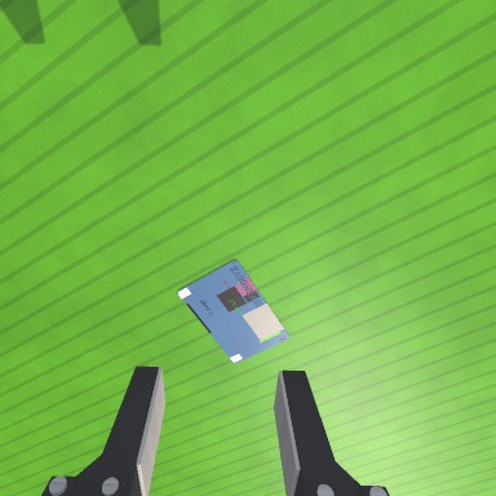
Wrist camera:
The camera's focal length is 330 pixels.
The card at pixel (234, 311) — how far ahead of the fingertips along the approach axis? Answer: roughly 0.109 meters
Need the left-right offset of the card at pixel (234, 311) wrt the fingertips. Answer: right: 0.009 meters
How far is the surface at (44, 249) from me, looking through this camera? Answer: roughly 0.239 meters
